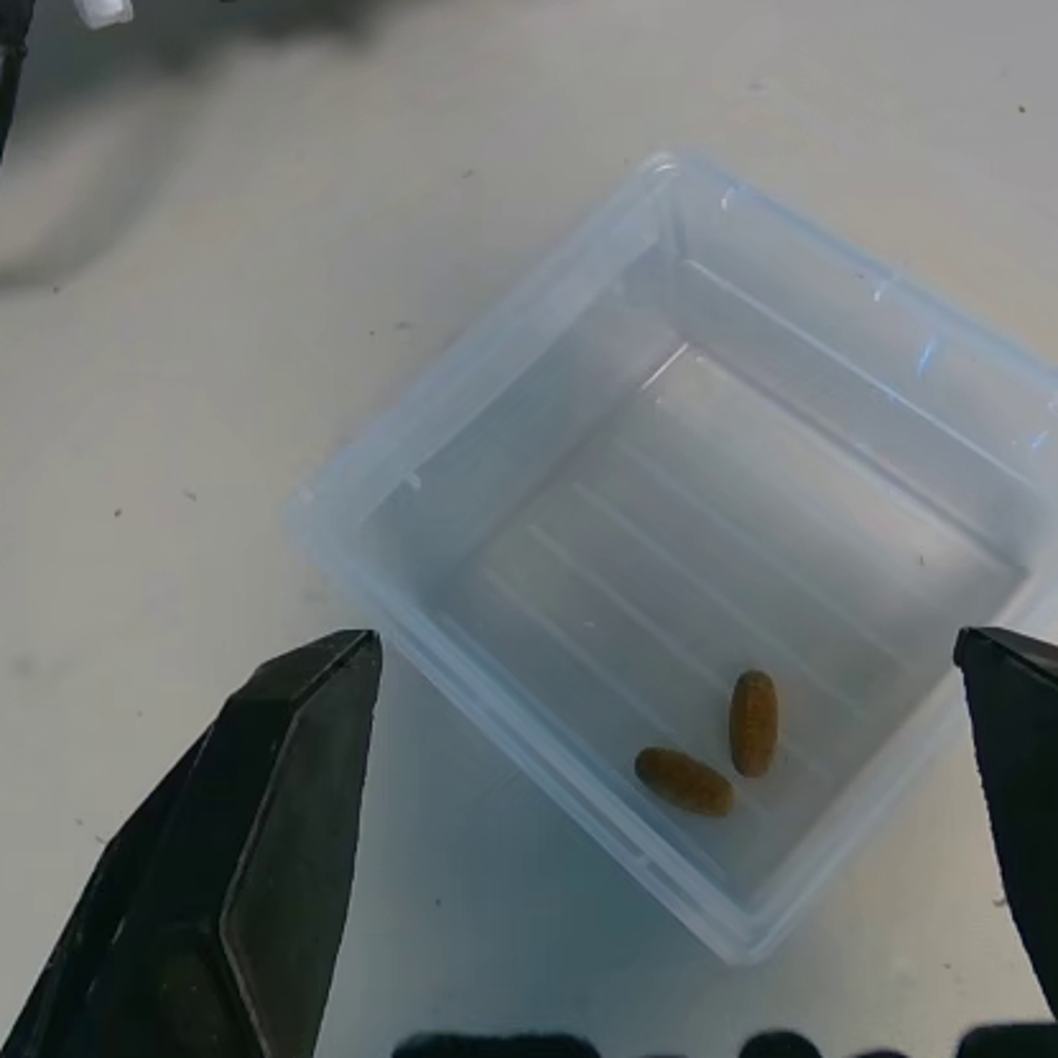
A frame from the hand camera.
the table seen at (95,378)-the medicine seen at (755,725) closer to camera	The medicine.
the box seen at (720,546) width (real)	11 cm.
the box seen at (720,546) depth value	20 cm.
